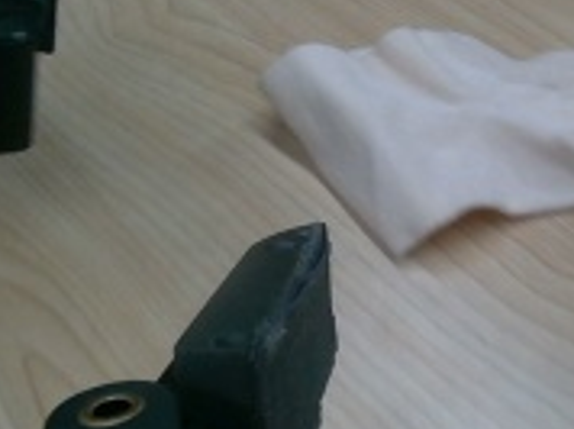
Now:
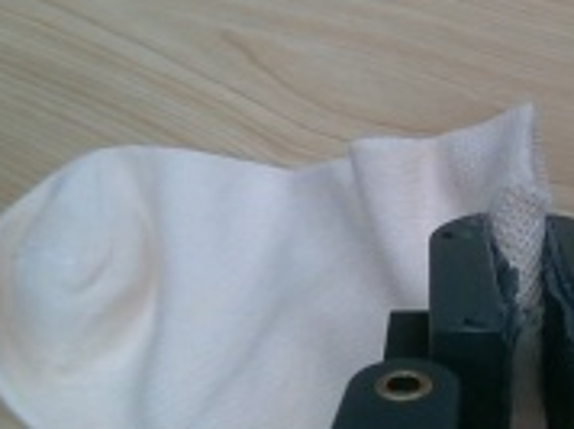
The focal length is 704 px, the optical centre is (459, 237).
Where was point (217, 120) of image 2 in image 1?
out of view
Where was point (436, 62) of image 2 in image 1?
out of view
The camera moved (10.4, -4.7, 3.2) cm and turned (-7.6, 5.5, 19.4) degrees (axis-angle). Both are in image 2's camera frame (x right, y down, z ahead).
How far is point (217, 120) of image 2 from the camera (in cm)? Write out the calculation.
Same point in image 1: out of view, so can't triangulate
Depth by eye: about 20.4 cm
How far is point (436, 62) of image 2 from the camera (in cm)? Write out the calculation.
Same point in image 1: out of view, so can't triangulate
Depth by eye: about 20.3 cm
